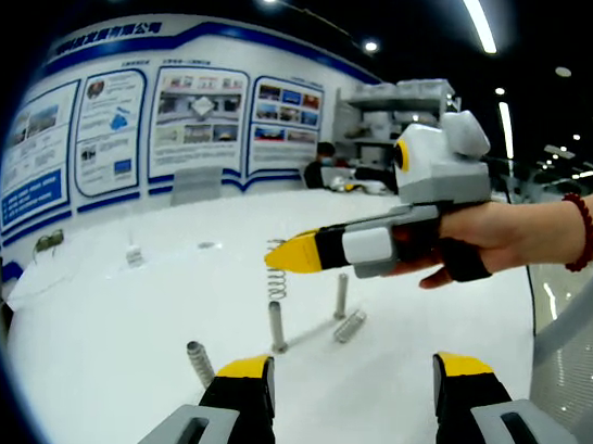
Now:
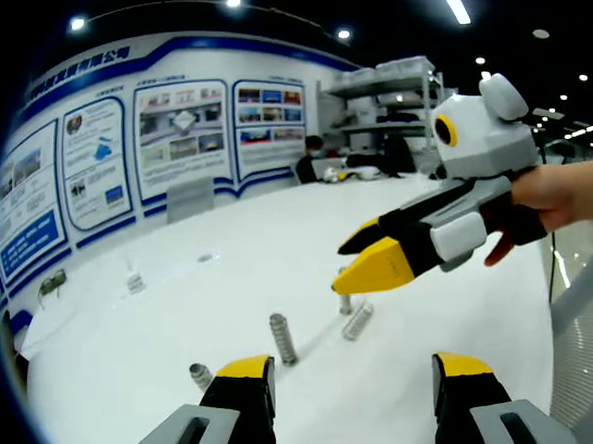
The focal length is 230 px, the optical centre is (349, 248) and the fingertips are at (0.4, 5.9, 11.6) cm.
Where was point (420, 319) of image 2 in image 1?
[409, 332]
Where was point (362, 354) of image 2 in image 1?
[353, 357]
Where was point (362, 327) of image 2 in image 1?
[353, 332]
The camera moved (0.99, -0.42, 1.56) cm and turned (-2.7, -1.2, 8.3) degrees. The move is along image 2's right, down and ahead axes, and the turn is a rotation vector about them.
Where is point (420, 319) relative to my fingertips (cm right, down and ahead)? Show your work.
Same point in image 1: (409, 332)
Lens distortion: small
Corrected for the turn = (409, 332) rotated by (2.7, 1.2, -8.3) degrees = (424, 311)
Disparity in y = 311 - 319 = -8 px, too small to triangulate
Depth ~ 24.8 cm
Right of the camera ~ 8.2 cm
Down from the camera ~ 8.2 cm
Offset = (right, down, depth) - fingertips = (8.2, 8.2, 24.8) - (0.4, 5.9, 11.6) = (7.8, 2.3, 13.2) cm
If I closed now, would that point be between the fingertips? no
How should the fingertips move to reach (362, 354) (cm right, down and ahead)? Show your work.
Same point in image 1: (353, 357)
Lens distortion: too large to triangulate
Depth ~ 20.9 cm
Right of the camera ~ 1.2 cm
Down from the camera ~ 10.4 cm
Offset = (right, down, depth) - fingertips = (1.2, 10.4, 20.9) - (0.4, 5.9, 11.6) = (0.8, 4.5, 9.3) cm
If I closed now, would that point be between the fingertips? no
